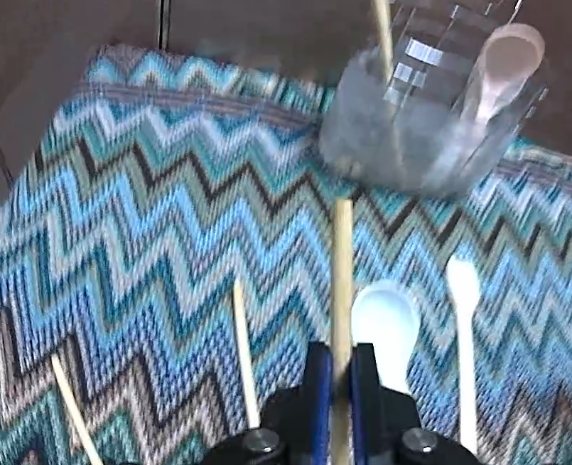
[request] Would the spot at (446, 243) be farther from the viewpoint than the spot at (543, 444)? (yes/no)
[reply] yes
[request] What's the z-distance of the spot at (420, 244) from the camera?
[reply] around 317 millimetres
[request] Which is farther out, the spot at (4, 105) or the spot at (104, 102)?
[reply] the spot at (4, 105)
[request] I'd like the distance from the camera to the spot at (538, 3).
[reply] around 299 millimetres
